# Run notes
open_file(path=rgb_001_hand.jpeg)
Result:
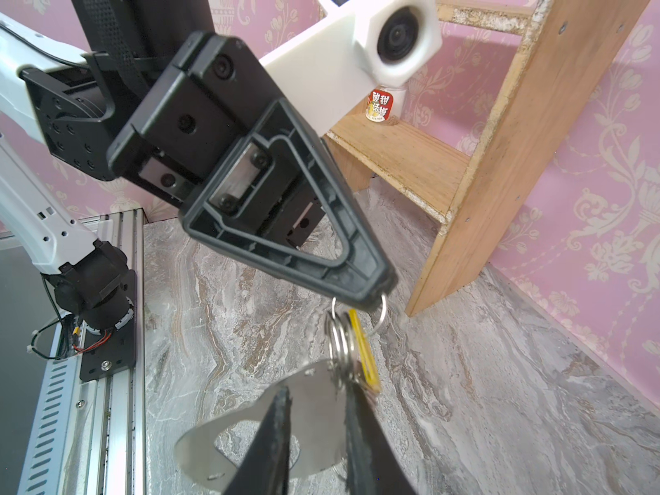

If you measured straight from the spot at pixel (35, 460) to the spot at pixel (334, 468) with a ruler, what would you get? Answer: 369 millimeters
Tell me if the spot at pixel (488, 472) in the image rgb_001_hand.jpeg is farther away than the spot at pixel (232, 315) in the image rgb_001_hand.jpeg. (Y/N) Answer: N
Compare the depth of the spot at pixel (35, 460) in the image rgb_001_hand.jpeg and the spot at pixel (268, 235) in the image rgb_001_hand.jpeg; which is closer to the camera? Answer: the spot at pixel (268, 235) in the image rgb_001_hand.jpeg
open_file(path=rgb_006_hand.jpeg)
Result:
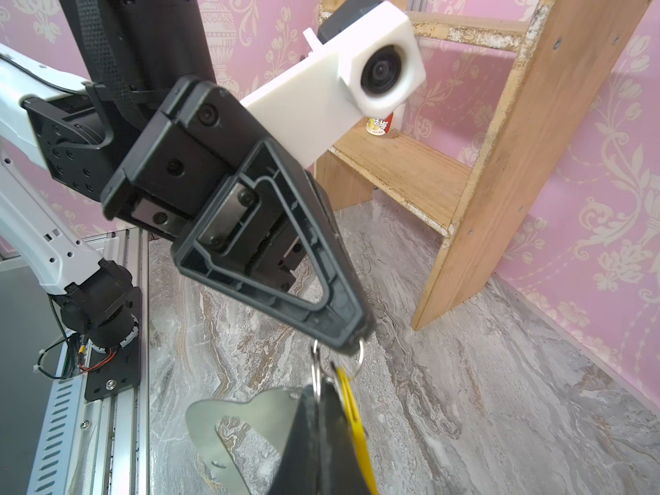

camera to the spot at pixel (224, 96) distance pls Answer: 102 millimeters
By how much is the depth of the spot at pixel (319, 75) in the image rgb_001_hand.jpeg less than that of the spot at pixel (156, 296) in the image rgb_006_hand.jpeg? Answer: 409 millimeters
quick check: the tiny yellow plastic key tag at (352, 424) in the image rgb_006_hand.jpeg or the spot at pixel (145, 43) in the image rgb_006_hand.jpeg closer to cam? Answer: the tiny yellow plastic key tag at (352, 424) in the image rgb_006_hand.jpeg
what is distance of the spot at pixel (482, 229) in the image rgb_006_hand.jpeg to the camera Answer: 429 millimeters
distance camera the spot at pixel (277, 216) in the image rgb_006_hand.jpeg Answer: 123 millimeters
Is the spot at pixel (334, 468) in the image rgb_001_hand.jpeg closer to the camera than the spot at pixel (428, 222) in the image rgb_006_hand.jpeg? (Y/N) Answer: Y
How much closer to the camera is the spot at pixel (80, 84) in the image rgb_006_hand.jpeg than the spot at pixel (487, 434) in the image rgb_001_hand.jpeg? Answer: 201 millimeters
